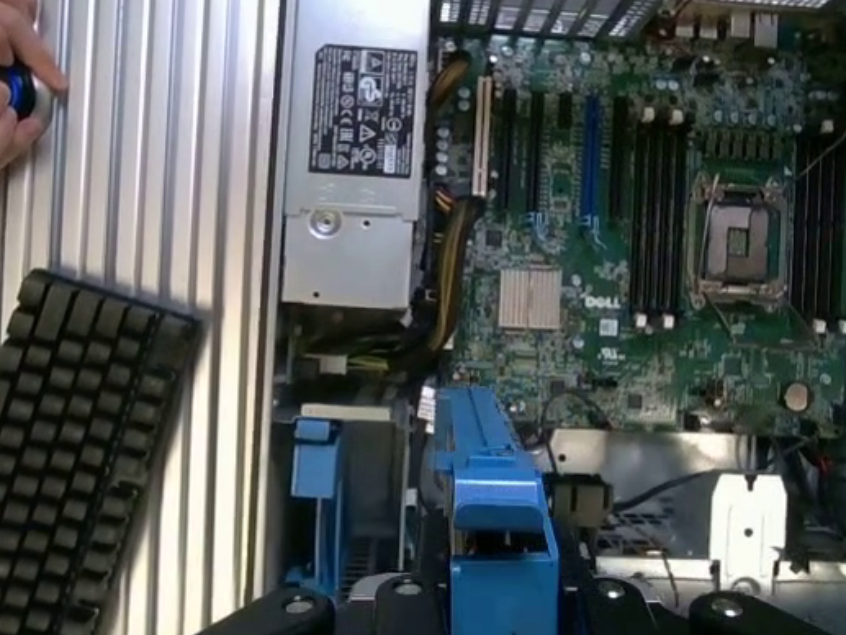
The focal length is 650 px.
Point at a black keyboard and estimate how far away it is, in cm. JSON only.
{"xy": [51, 478], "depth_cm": 43.9}
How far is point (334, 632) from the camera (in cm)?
9.5
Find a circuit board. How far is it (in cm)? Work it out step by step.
Pixel: (657, 216)
Endpoints: (636, 429), (649, 43)
Size in the image = √((649 - 636)² + (429 - 43)²) = 386 px
Real size ≈ 28.9 cm
Distance = focal length · real size / size in the image = 650 · 28.9 / 386 = 48.7 cm
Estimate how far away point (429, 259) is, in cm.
43.1
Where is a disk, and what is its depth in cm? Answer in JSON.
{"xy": [495, 544], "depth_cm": 11.1}
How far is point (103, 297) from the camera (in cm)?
45.1
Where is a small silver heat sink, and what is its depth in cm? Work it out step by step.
Pixel: (529, 298)
Endpoints: (498, 297), (560, 297)
Size in the image = 560 - 498 = 62 px
Real size ≈ 4.5 cm
Distance = focal length · real size / size in the image = 650 · 4.5 / 62 = 47.2 cm
